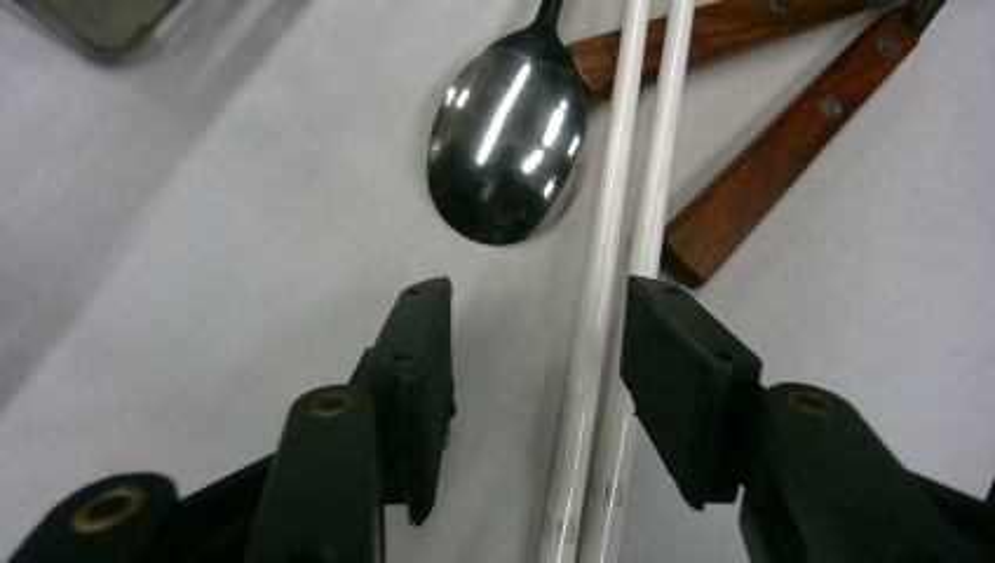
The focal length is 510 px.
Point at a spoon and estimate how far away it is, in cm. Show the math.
Location: (505, 139)
Opposite edges: (446, 90), (578, 146)
Span in the image = √((578 - 446)² + (146 - 90)²) = 143 px
True span ≈ 3.5 cm
Distance from the camera = focal length · true span / span in the image = 510 · 3.5 / 143 = 12.5 cm
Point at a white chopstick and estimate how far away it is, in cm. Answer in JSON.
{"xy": [613, 458], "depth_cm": 12.5}
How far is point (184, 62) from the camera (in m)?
0.126
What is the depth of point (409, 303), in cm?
8.8
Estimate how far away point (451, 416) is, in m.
0.119
